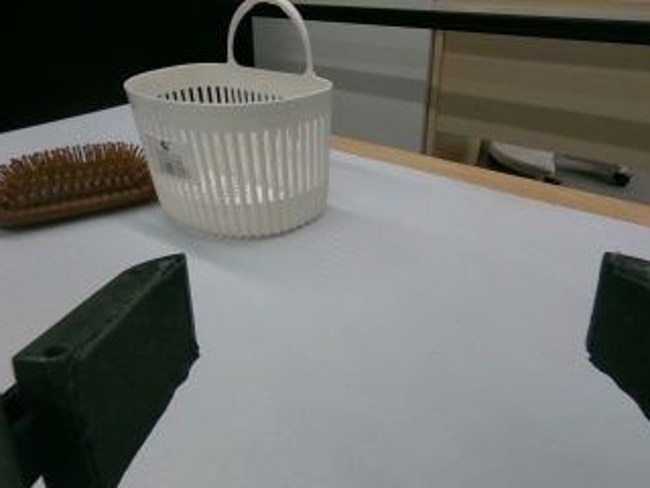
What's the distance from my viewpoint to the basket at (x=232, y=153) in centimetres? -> 29.4cm
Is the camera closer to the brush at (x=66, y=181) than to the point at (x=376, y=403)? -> no
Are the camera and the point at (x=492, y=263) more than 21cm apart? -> yes
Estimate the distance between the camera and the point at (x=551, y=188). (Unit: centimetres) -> 45.1cm
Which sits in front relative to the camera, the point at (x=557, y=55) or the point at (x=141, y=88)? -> the point at (x=141, y=88)
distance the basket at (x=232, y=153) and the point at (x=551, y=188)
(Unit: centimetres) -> 33.8cm
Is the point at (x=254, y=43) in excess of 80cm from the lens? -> yes
